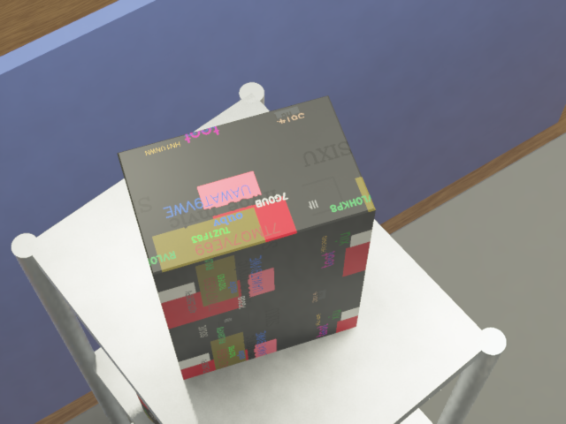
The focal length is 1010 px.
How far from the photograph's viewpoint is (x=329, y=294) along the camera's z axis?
53.3 centimetres

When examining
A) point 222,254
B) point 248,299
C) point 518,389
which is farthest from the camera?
point 518,389

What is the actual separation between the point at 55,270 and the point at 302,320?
0.161m

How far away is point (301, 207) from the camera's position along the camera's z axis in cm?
46.0

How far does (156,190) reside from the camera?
465mm

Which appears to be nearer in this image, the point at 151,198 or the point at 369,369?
the point at 151,198

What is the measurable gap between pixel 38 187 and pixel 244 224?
0.795m

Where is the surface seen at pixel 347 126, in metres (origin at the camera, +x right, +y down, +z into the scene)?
(0.097, -0.130, 1.533)

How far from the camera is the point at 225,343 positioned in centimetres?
54.7

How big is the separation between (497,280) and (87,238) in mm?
578

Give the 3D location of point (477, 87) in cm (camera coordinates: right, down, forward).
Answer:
(32.4, -20.9, 168.7)

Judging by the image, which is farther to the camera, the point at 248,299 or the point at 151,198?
the point at 248,299

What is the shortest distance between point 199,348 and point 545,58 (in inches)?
53.34

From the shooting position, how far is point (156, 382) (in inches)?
22.72

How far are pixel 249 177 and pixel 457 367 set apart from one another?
0.193 metres

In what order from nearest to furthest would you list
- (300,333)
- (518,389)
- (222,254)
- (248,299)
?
1. (222,254)
2. (248,299)
3. (300,333)
4. (518,389)

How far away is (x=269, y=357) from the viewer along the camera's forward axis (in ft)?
1.916

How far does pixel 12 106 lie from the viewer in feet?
3.468

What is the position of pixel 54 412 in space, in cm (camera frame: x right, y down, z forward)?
(-40.3, 35.5, 177.9)

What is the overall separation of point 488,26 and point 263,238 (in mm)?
1164

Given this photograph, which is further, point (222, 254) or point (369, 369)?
point (369, 369)

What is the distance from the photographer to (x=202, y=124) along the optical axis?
4.249 feet

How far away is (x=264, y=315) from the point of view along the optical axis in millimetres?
530
